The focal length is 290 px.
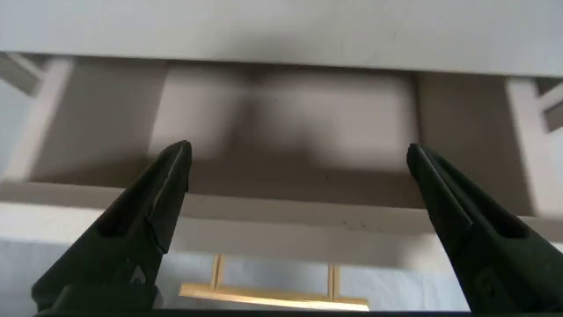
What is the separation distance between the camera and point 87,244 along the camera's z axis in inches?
2.92
